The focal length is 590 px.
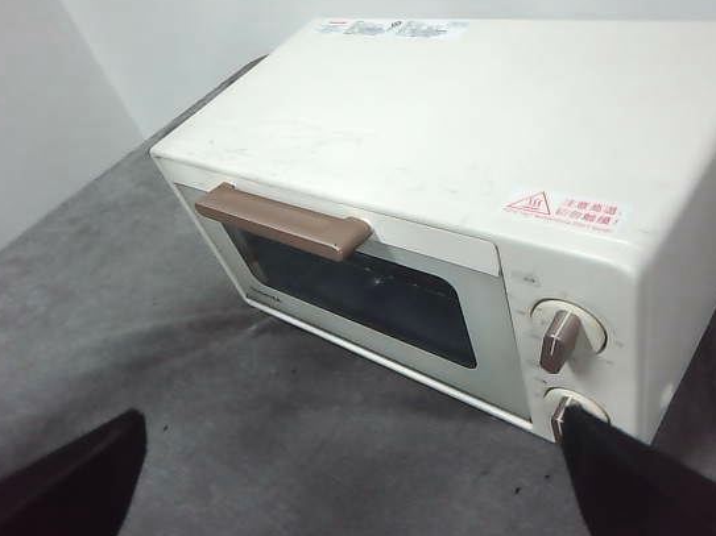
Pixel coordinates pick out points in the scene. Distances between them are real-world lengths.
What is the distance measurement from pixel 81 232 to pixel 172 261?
0.197m

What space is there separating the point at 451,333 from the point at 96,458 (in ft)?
0.960

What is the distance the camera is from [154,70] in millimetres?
1326

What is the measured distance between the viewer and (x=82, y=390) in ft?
1.913

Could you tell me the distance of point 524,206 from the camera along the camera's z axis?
11.21 inches

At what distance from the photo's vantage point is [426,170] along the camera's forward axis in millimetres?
330

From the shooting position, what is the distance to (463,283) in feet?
1.061

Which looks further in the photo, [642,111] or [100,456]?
[642,111]

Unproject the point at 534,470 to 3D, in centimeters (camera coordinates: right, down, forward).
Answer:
(11.9, 13.7, 39.9)

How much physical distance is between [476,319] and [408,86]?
0.168 metres

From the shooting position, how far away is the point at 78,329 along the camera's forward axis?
0.656m

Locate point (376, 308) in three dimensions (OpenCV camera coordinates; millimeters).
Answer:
(13, 29, 421)

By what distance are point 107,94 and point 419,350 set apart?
137.0cm

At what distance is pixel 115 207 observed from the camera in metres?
0.832

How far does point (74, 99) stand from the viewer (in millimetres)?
1453

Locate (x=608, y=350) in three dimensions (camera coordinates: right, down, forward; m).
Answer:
(0.119, 0.039, 0.282)

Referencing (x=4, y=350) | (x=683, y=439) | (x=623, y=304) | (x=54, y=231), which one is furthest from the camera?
(x=54, y=231)

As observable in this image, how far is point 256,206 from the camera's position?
0.381 metres

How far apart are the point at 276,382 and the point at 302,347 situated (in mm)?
41

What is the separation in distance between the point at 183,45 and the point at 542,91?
39.98 inches

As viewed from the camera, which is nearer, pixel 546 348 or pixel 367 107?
pixel 546 348

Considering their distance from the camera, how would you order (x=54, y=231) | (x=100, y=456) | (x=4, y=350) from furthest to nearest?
(x=54, y=231), (x=4, y=350), (x=100, y=456)

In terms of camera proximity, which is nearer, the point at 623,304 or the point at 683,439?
the point at 623,304
